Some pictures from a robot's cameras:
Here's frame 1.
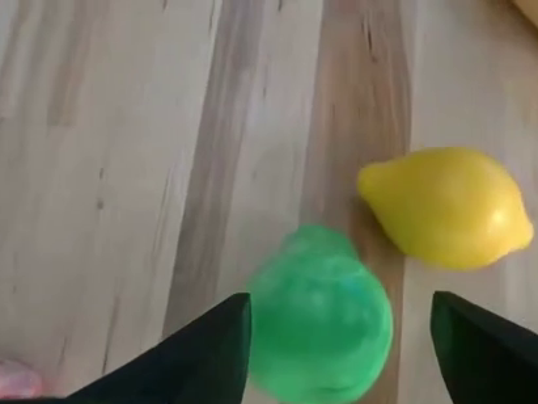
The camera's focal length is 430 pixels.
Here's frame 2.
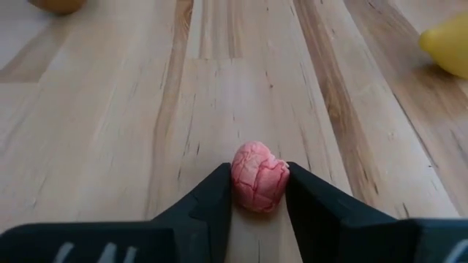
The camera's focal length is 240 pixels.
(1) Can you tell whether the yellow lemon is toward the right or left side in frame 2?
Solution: right
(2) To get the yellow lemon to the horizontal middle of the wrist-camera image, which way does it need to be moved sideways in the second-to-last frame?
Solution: left
